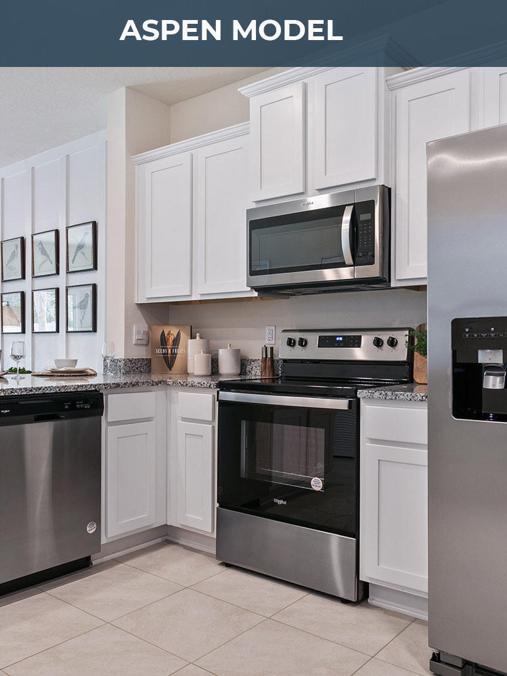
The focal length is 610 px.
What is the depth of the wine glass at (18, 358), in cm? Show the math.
Edge pixels: (16, 340), (17, 375)
Physical size ≈ 18.5 cm
Size in the image = √((17 − 16)² + (375 − 340)²) = 35 px
Distance from the camera = focal length × physical size / size in the image = 610 × 18.5 / 35 = 322.4 cm
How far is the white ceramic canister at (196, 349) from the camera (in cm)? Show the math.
Edge pixels: (195, 333), (195, 374)
Physical size ≈ 24.5 cm
Size in the image = 374 − 333 = 41 px
Distance from the camera = focal length × physical size / size in the image = 610 × 24.5 / 41 = 364.5 cm
